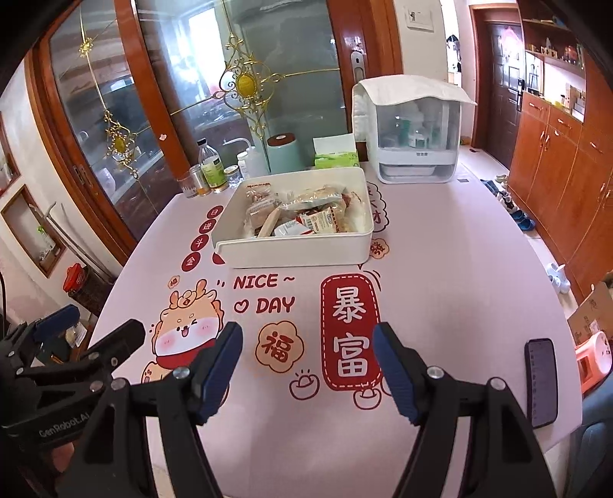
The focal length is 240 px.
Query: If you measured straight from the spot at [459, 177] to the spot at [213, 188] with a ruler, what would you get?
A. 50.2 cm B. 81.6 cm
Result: B
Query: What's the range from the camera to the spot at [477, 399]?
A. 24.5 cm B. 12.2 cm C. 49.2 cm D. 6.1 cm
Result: D
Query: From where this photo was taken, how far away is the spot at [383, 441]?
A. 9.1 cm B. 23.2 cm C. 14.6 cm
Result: B
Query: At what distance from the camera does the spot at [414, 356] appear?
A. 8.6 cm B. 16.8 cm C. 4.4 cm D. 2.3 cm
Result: A
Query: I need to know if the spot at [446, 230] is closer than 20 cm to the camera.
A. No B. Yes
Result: A
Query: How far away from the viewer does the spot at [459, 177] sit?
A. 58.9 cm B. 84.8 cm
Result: A
